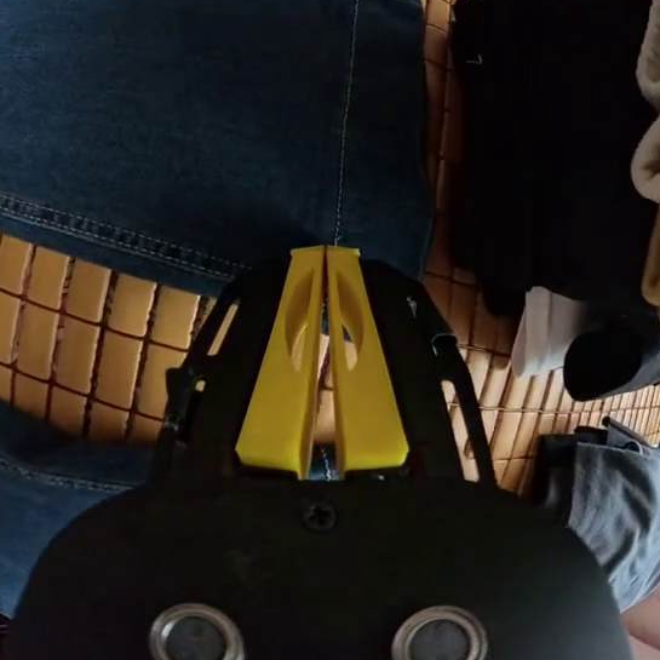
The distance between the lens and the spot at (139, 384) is 15.8 cm.
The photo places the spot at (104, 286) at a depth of 14.5 cm.
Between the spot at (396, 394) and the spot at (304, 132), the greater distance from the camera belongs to the spot at (304, 132).
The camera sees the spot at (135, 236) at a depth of 14.4 cm.
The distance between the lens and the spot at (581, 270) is 12.9 cm.
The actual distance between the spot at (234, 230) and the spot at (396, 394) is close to 12.1 cm.
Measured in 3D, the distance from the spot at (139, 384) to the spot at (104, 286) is 5.2 cm.
